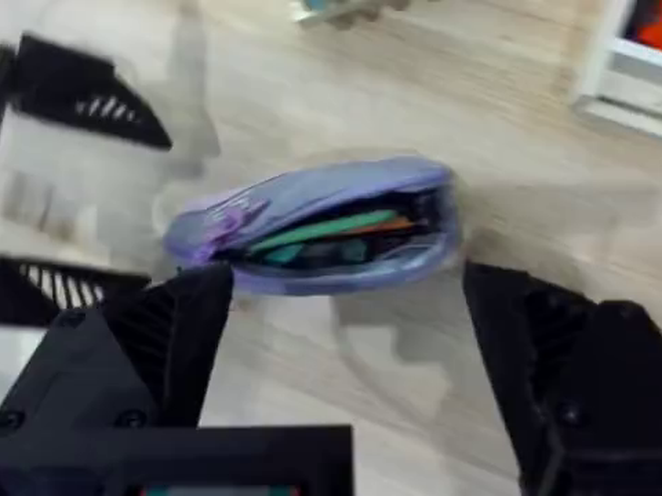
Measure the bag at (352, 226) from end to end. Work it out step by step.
Real size ≈ 20.6 cm
Opposite edges: (168, 252), (455, 212)
Size in the image = sqrt((455 - 168)^2 + (252 - 212)^2) = 290 px
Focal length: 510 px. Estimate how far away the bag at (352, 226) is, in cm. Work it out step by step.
Depth = focal length * real size / size in the image = 510 * 20.6 / 290 = 36.2 cm
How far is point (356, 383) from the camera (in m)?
0.42
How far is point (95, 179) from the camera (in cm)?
44.9
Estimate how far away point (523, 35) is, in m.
0.40
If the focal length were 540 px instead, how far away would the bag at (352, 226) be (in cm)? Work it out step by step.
Depth = focal length * real size / size in the image = 540 * 20.6 / 290 = 38.4 cm
